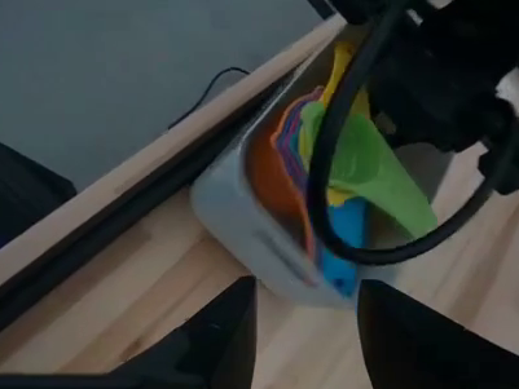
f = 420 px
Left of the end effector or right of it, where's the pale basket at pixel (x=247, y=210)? Left.
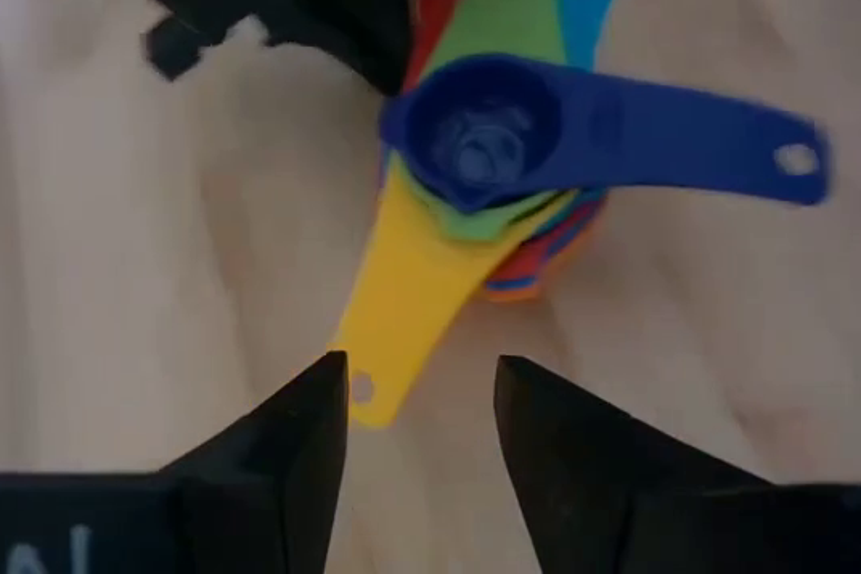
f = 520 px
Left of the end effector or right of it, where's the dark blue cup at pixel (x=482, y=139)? Right.
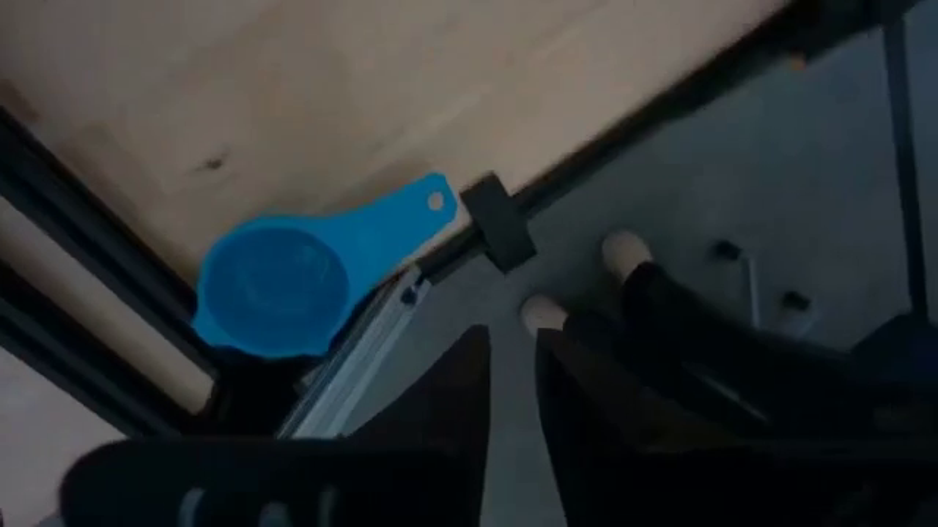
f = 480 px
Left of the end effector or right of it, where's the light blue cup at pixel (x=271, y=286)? Left.
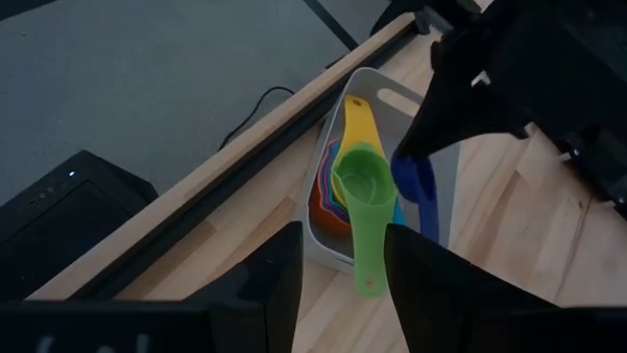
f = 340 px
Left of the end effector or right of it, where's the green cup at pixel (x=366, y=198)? Right.
